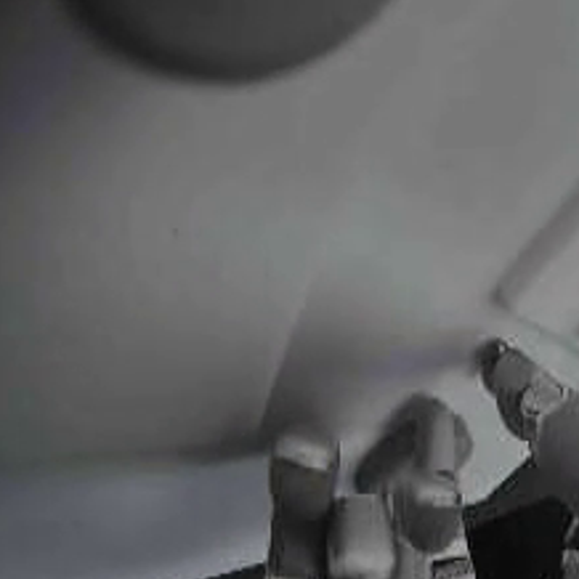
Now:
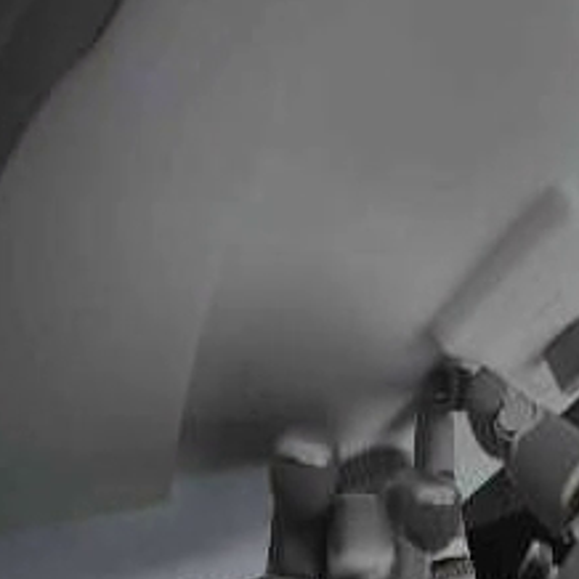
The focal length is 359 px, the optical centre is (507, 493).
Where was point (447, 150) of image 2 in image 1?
[523, 121]
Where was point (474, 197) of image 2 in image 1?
[541, 167]
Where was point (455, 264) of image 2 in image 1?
[521, 230]
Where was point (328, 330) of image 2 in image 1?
[402, 289]
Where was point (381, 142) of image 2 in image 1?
[468, 109]
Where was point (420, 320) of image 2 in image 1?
[485, 284]
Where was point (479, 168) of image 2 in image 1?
[548, 139]
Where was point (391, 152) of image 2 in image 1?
[476, 120]
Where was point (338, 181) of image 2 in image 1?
[428, 143]
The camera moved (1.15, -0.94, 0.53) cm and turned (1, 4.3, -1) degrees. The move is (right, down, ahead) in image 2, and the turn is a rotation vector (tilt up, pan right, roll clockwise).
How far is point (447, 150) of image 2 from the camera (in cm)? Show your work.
Same point in image 1: (523, 121)
Lens distortion: too large to triangulate
Estimated depth ≈ 5.7 cm
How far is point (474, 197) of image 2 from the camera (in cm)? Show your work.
Same point in image 1: (541, 167)
Lens distortion: too large to triangulate
Estimated depth ≈ 7.0 cm
